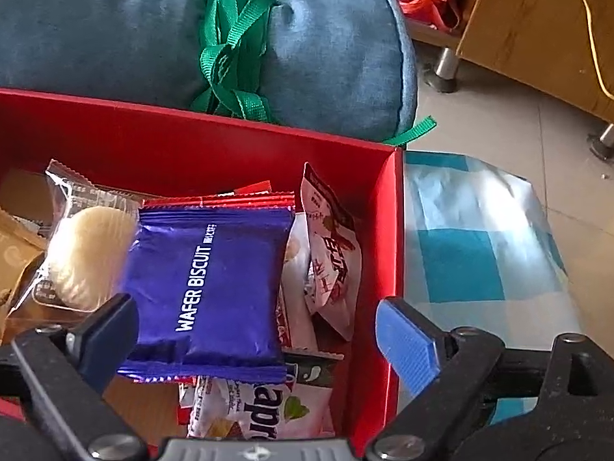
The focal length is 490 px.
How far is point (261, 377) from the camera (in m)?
0.17
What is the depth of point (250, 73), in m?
0.34
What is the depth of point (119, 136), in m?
0.29
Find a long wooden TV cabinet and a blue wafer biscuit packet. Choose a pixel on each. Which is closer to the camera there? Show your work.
Long wooden TV cabinet: at (577, 25), depth: about 58.5 cm
Blue wafer biscuit packet: at (213, 285), depth: about 19.9 cm
Compare the depths: 19.9 < 58.5
Closer to the camera: blue wafer biscuit packet
